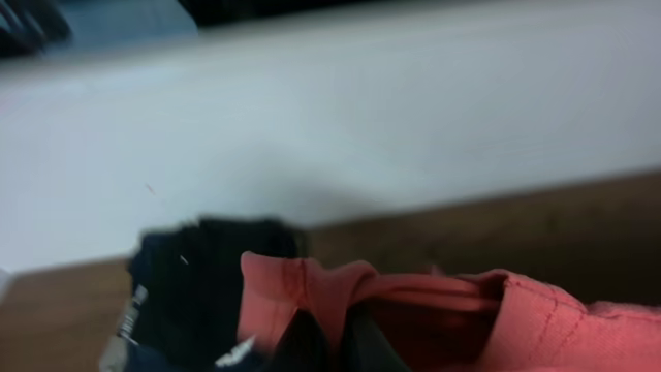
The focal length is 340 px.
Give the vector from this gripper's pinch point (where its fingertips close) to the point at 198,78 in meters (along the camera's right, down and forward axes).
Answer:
(-0.172, -0.173, 0.335)

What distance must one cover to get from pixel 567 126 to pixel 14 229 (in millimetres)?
982

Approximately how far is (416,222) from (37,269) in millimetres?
764

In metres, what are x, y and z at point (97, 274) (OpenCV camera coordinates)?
(-0.458, 0.171, 0.647)

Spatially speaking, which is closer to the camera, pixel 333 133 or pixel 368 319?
pixel 368 319

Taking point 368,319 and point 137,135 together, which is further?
point 137,135

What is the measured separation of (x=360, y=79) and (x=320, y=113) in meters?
0.075

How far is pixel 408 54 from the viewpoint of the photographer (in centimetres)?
44.6

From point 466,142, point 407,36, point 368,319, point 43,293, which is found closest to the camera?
point 368,319

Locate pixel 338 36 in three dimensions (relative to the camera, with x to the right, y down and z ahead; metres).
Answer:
(0.007, -0.188, 0.420)

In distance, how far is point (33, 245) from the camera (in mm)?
612

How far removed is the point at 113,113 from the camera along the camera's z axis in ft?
1.465

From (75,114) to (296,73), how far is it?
298 mm

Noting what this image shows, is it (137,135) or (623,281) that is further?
(623,281)

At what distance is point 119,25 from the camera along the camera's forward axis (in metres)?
0.445

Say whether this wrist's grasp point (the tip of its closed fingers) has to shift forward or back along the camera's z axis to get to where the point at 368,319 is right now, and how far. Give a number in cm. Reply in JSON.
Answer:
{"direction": "back", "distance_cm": 2.0}

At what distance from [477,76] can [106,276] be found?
74.6cm

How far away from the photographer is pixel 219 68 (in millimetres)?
425

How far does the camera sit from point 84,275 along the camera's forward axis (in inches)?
25.50

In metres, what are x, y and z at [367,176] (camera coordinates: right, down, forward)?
(0.061, -0.018, 0.601)

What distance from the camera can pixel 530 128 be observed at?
1.889 ft

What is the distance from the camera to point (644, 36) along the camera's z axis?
477 millimetres

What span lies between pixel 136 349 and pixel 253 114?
37.5cm

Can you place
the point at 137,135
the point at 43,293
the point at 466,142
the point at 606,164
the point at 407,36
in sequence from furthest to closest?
1. the point at 606,164
2. the point at 43,293
3. the point at 466,142
4. the point at 137,135
5. the point at 407,36

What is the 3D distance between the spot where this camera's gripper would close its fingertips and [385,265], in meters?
0.532

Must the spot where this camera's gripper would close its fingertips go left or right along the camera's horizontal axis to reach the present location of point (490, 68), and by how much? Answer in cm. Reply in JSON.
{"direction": "right", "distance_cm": 22.7}

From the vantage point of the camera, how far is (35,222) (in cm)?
57.0
